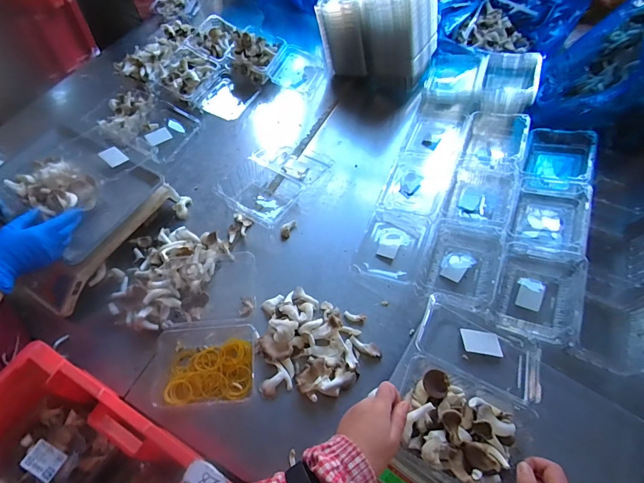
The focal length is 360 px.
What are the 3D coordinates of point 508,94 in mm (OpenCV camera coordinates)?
(468, -372, 944)

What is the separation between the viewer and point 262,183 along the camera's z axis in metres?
0.87

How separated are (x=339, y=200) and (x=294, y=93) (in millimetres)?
399

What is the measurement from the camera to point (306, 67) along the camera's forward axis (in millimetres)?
1100

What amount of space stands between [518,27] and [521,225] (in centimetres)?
69.9

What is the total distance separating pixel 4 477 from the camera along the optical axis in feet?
1.88

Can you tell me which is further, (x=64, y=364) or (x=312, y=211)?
(x=312, y=211)

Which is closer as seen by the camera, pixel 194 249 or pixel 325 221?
pixel 194 249

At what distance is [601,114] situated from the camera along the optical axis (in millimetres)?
850

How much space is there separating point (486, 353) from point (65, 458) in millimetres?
689

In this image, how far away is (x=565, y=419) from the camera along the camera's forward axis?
0.53m

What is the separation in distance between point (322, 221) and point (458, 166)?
356mm

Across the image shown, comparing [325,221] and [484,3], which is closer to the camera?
[325,221]

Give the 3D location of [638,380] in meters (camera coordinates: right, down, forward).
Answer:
(0.518, 0.229, 0.625)

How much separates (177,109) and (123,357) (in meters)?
0.67

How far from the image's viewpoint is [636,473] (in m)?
0.50

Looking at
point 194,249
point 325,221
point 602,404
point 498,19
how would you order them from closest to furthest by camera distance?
point 602,404 → point 194,249 → point 325,221 → point 498,19

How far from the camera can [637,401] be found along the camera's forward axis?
63.1 cm

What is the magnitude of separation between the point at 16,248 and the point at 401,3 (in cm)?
90.1

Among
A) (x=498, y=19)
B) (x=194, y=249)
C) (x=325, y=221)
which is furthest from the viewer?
(x=498, y=19)

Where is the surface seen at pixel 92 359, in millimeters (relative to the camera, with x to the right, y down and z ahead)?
(-437, 223, 670)

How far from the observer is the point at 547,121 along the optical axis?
3.137 feet

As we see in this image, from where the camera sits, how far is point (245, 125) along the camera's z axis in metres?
0.99
